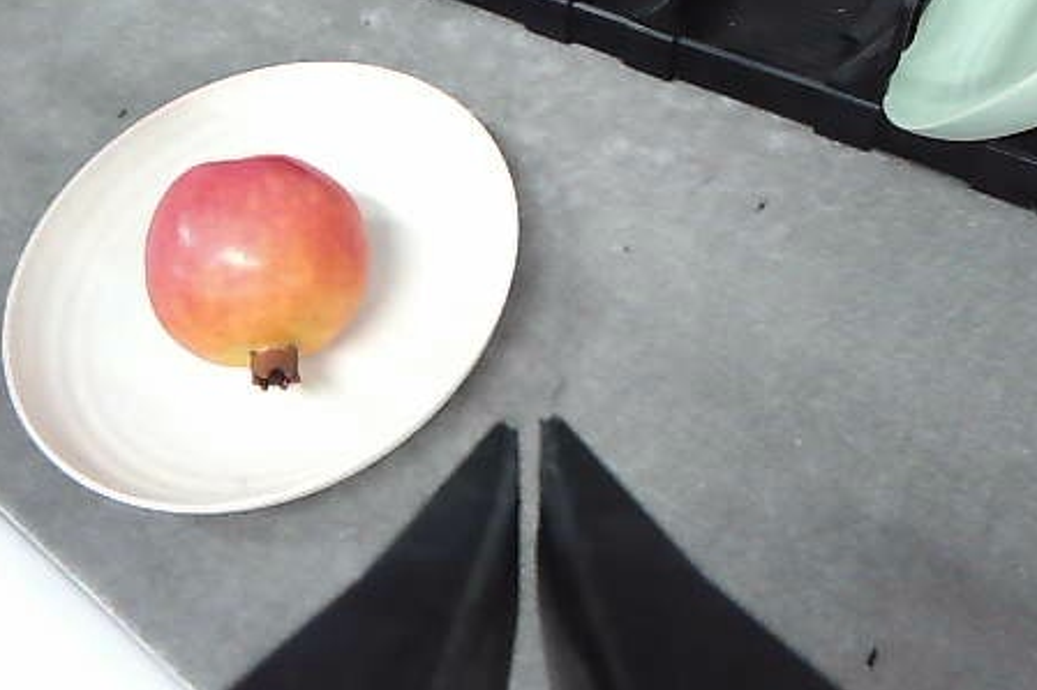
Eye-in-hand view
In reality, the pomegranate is 7.6 centimeters wide.
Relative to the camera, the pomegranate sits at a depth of 34.2 centimeters.
